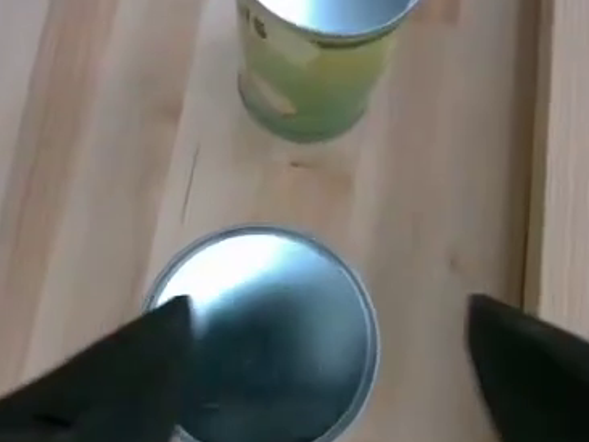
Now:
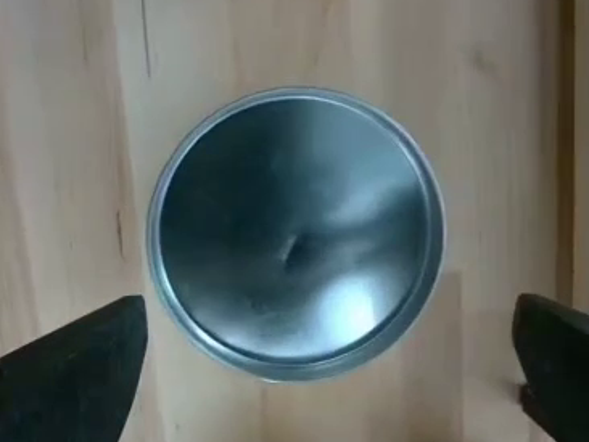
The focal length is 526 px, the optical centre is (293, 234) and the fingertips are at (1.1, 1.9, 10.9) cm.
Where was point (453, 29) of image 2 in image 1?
[435, 232]
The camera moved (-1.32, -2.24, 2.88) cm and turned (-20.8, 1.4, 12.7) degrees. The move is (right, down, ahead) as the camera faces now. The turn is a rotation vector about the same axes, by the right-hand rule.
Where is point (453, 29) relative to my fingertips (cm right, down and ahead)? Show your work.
Same point in image 1: (435, 232)
Lens distortion: small
Without the rotation = (435, 232) rotated by (20.8, -1.4, -12.7) degrees = (406, 1)
Parallax in x = 406 - 453 = -47 px
Pixels from centre = 406 - 293 = 113 px
Depth = (focal length * move right - pixels from centre * move ahead) / parallax = (526 * (-1.32) - 113 * 2.88) / (-47) = (-694.32 - 325.44) / (-47) = -1019.76 / (-47) = 21.7 cm
Right of the camera = (x - centre x) * depth / focal length = (453 - 293) * 21.7 / 526 = 6.6 cm
Down from the camera = (y - centre y) * depth / focal length = (29 - 234) * 21.7 / 526 = -8.5 cm
Offset = (right, down, depth) - fingertips = (6.6, -8.5, 21.7) - (1.1, 1.9, 10.9) = (5.5, -10.4, 10.8) cm
Is that point where the fingertips would close? no
